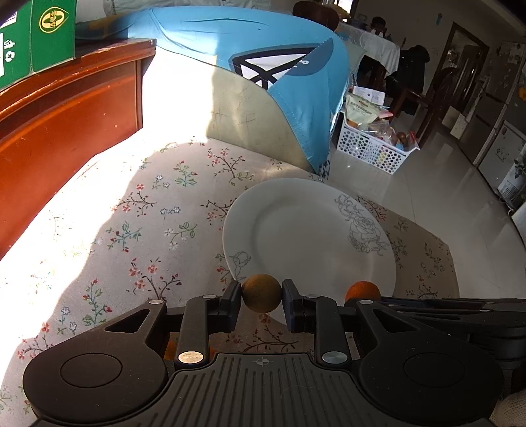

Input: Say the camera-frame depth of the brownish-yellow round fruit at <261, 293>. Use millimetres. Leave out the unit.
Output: 140
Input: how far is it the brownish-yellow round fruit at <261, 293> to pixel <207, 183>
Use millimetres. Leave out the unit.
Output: 204
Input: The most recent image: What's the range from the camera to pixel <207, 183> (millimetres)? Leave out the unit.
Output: 307
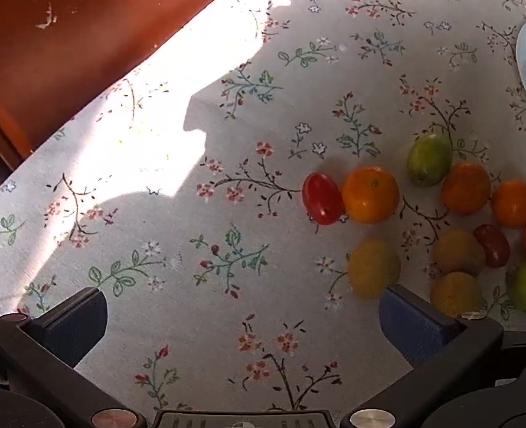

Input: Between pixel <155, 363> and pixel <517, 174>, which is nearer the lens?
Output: pixel <155, 363>
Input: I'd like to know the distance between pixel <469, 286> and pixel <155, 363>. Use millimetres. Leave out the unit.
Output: 163
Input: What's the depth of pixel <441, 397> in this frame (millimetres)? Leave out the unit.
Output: 69
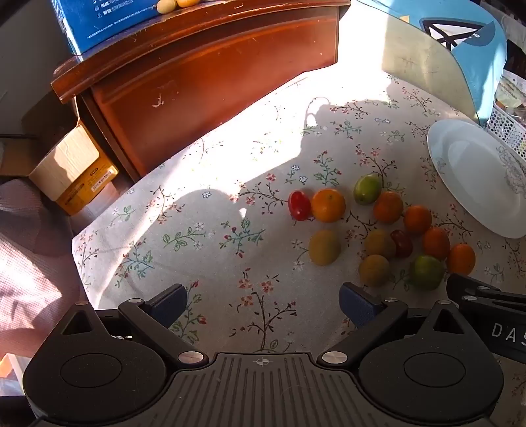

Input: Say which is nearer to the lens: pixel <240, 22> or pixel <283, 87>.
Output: pixel <240, 22>
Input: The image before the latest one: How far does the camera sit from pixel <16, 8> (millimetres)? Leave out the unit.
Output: 211
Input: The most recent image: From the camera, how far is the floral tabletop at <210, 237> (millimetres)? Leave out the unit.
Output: 230
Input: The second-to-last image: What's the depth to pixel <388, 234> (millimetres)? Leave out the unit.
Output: 244
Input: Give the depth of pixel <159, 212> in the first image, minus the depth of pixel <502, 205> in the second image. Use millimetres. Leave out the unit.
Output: 36
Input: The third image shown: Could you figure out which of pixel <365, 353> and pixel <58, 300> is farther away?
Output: pixel <58, 300>
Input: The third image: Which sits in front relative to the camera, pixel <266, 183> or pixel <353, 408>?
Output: pixel <353, 408>
